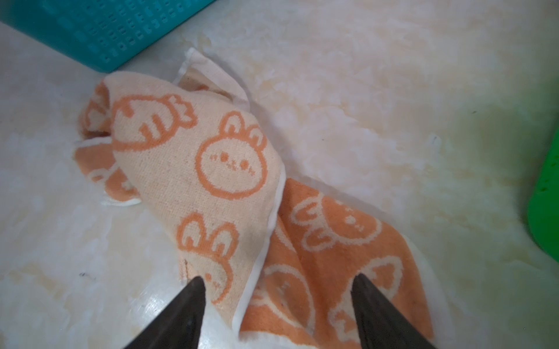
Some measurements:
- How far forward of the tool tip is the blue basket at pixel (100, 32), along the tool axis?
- 16.4 cm
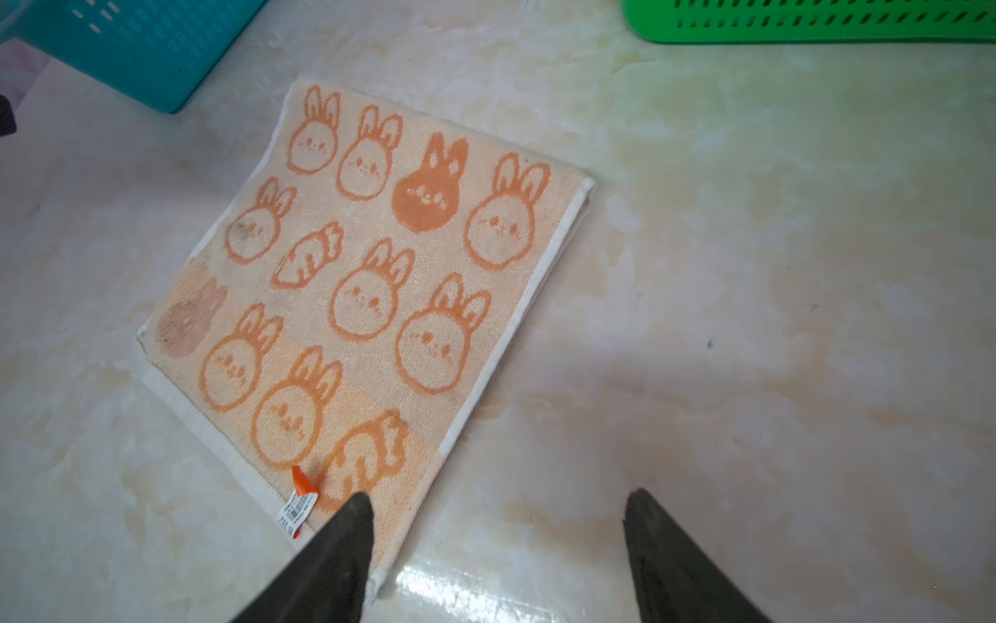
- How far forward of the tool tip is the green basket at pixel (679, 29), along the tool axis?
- 19.8 cm
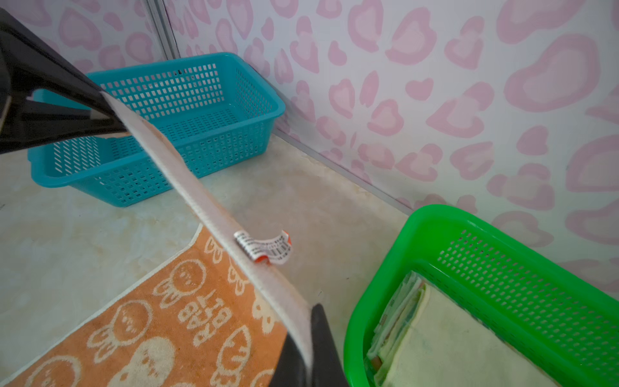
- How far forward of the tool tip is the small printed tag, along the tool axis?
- 2.3 cm
